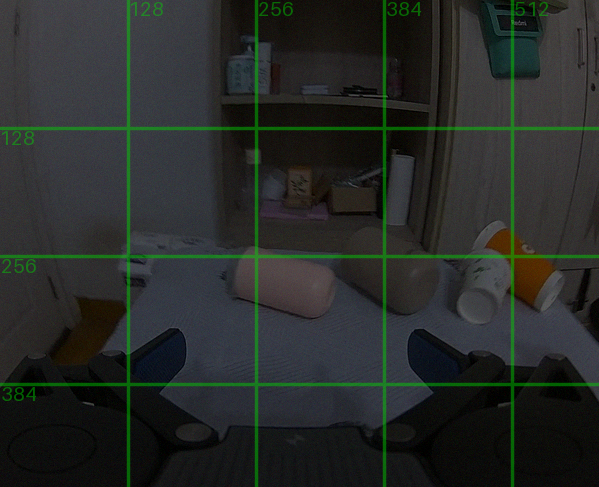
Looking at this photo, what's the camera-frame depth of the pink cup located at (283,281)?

0.369 m

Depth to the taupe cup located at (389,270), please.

0.378 m

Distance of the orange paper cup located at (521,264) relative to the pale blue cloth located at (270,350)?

0.346 m

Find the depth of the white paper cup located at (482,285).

0.357 m

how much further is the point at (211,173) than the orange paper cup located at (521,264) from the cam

0.732 m

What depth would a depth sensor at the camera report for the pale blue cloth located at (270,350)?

0.332 m

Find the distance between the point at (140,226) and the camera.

1.222 m

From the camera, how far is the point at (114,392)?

0.070 m

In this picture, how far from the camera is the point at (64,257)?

1.277 m

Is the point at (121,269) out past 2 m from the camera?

no

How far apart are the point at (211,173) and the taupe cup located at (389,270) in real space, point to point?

0.894 m

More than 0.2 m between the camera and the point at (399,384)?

yes

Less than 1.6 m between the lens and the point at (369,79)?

yes

